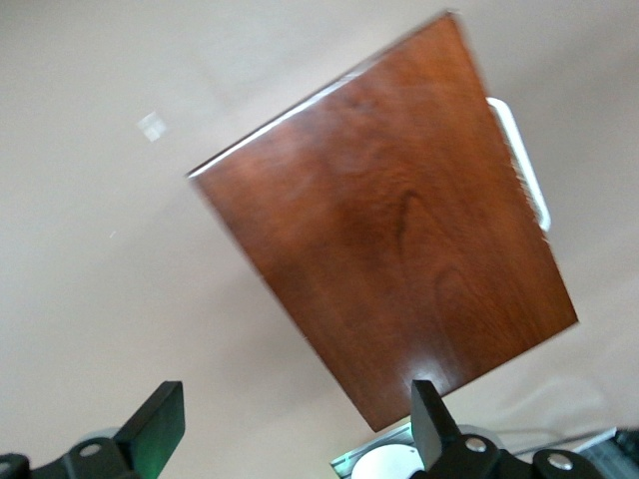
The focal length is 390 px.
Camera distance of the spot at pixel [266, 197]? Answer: About 341 mm.
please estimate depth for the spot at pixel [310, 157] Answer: About 334 mm.
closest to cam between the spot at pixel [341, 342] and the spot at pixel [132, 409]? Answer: The spot at pixel [341, 342].
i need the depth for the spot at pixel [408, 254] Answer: About 370 mm.
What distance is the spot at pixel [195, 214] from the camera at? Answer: About 549 mm.
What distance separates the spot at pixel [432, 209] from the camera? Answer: About 358 mm.
